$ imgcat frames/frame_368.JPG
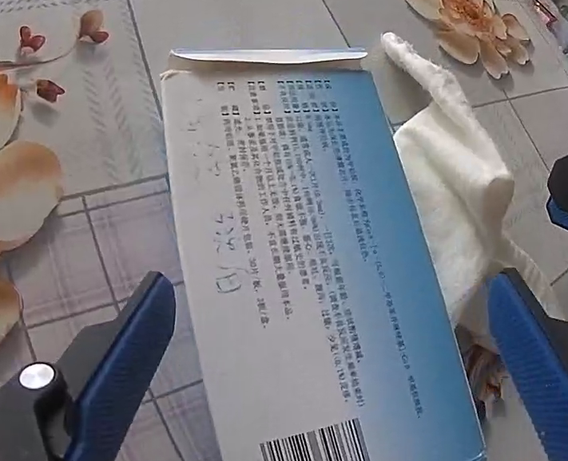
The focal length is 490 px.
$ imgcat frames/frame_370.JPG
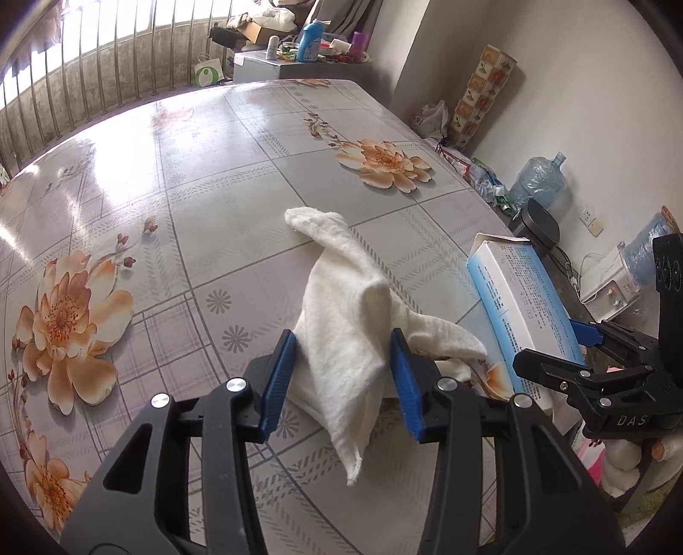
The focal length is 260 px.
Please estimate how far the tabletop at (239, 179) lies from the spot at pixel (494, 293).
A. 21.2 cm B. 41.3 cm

A. 21.2 cm

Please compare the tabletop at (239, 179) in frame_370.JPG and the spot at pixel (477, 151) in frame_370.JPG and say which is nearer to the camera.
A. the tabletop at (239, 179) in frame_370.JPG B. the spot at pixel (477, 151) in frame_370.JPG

A. the tabletop at (239, 179) in frame_370.JPG

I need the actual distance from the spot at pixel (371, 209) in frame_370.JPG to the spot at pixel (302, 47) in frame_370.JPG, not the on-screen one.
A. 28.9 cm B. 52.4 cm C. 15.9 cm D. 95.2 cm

D. 95.2 cm

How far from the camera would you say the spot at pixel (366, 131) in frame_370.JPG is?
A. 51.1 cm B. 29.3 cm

B. 29.3 cm

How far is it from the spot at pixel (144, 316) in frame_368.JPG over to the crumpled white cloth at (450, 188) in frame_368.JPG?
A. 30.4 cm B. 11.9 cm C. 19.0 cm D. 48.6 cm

B. 11.9 cm

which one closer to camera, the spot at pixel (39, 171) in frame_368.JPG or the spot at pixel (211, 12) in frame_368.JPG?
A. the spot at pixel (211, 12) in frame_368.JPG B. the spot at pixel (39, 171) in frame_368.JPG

B. the spot at pixel (39, 171) in frame_368.JPG

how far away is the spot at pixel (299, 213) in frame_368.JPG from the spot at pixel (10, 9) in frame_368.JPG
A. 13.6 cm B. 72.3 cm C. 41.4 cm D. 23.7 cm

A. 13.6 cm

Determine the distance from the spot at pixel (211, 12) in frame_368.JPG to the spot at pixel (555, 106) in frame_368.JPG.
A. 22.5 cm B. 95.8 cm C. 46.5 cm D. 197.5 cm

A. 22.5 cm

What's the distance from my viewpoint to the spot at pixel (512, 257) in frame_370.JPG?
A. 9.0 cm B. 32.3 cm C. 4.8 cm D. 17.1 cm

D. 17.1 cm

